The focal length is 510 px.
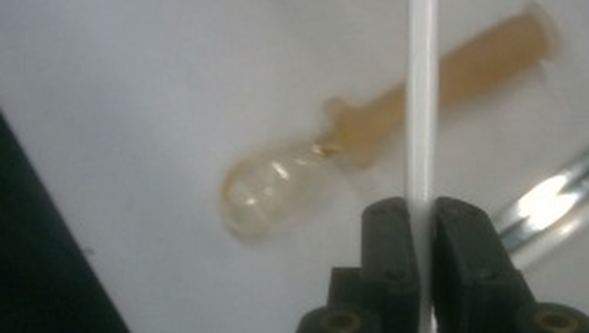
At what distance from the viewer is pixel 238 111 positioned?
7.53 inches

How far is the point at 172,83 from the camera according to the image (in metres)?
0.198

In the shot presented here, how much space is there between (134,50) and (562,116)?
157 millimetres

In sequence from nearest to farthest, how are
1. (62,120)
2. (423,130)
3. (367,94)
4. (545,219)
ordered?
(423,130), (545,219), (367,94), (62,120)

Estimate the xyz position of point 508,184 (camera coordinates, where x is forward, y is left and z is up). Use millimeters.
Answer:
(168, -74, -6)

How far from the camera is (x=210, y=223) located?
18.6cm

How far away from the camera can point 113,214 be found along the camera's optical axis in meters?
0.193

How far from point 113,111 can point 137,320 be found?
0.076m

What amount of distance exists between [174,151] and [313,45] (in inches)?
2.48

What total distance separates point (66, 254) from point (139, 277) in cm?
4.2

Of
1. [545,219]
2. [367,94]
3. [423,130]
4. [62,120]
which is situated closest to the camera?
[423,130]

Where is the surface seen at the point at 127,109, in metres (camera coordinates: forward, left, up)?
(0.200, 0.059, 0.020)

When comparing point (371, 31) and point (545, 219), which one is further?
point (371, 31)

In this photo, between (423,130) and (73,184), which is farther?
(73,184)

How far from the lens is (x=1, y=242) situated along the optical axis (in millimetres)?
245

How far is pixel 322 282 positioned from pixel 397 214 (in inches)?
3.70

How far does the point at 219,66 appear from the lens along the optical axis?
0.643 ft

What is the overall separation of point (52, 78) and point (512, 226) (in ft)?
0.578

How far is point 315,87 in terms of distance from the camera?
18.8cm

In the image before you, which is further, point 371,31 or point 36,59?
point 36,59

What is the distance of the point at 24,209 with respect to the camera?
24.1cm

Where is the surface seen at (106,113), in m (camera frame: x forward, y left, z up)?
(0.201, 0.067, 0.019)

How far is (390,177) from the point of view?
176mm
